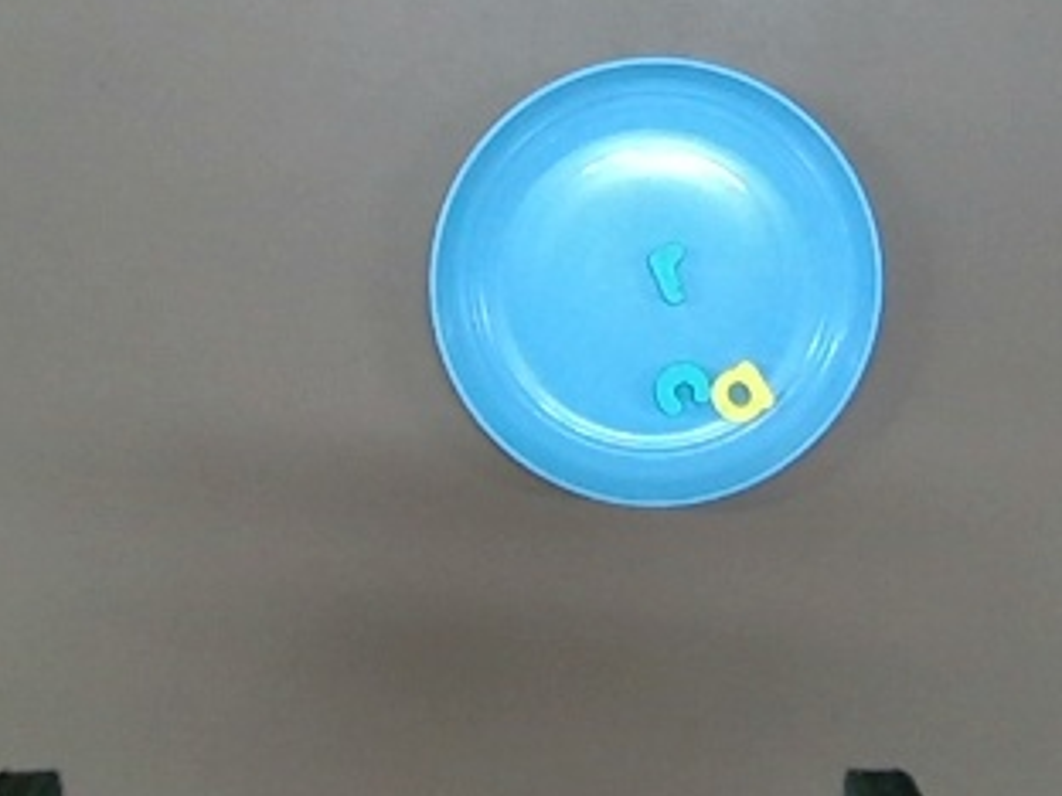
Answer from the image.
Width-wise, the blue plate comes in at 7.7 in.
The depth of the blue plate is 23.4 in.
